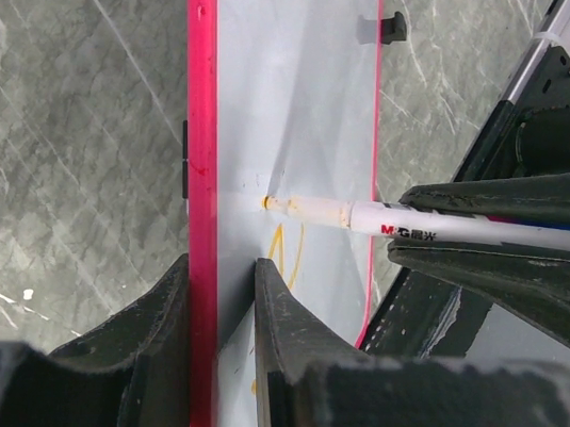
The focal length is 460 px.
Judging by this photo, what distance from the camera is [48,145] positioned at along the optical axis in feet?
0.910

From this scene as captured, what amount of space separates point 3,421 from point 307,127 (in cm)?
16.8

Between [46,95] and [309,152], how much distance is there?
185 mm

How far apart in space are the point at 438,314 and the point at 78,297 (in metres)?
0.325

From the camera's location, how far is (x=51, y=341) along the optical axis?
0.291 meters

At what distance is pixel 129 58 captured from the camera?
29.5 centimetres

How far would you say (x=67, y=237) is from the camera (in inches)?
11.37

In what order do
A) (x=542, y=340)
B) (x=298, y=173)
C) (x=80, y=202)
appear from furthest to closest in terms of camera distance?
(x=542, y=340), (x=80, y=202), (x=298, y=173)

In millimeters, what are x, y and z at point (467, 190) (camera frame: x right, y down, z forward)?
(47, -6, 123)

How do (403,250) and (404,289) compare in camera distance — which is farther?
(404,289)

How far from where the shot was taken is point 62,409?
0.127 ft

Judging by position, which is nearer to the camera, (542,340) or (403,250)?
(403,250)

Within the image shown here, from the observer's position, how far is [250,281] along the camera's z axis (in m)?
0.140

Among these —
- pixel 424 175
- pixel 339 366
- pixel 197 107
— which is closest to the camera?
pixel 339 366

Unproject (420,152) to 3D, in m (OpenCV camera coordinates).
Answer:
(0.120, -0.054, 0.422)

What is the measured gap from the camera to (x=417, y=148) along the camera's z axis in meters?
0.420

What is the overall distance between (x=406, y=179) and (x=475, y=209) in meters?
0.304

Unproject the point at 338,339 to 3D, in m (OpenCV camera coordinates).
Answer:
(0.009, 0.022, 0.083)

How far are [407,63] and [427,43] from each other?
1.15 inches

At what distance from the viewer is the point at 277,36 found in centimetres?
15.2

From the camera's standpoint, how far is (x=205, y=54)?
4.30 inches

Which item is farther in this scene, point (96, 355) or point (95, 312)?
point (95, 312)

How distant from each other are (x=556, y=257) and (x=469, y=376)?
0.086m
